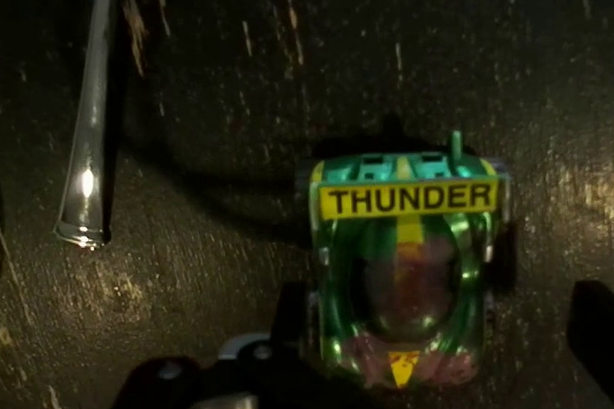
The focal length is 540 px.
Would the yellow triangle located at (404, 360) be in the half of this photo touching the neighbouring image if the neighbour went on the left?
no
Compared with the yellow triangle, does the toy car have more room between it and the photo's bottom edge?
yes
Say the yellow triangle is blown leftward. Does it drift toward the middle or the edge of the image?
the middle
